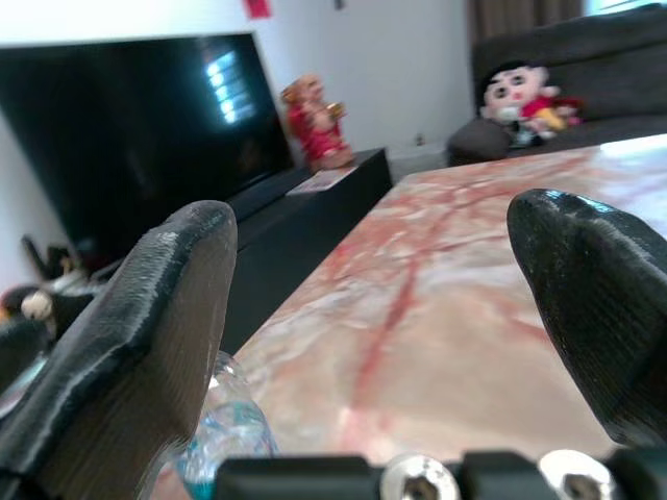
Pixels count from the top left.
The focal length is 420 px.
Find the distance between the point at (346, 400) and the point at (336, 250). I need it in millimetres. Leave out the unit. 306
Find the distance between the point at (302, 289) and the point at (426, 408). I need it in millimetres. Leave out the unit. 260
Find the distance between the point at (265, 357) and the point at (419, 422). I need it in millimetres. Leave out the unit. 177
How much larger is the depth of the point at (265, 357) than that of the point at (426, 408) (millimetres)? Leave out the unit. 116
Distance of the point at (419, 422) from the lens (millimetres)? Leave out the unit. 286
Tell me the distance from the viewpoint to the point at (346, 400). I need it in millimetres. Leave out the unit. 325
